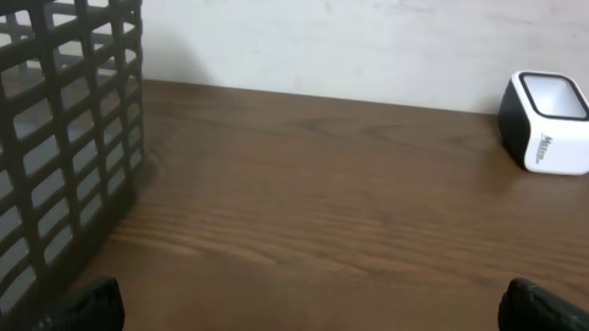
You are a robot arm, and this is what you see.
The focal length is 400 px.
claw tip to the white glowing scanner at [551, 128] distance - 0.443 meters.
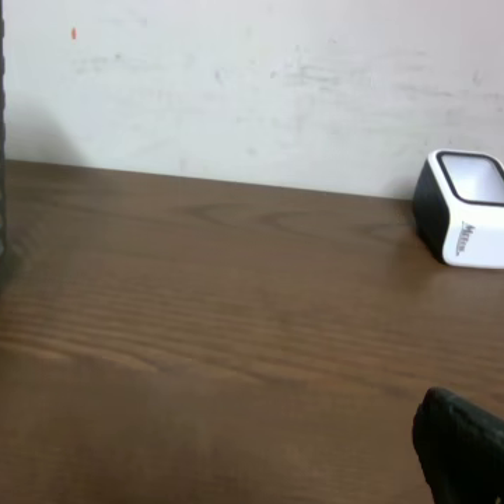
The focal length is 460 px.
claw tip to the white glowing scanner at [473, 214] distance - 0.444 meters.
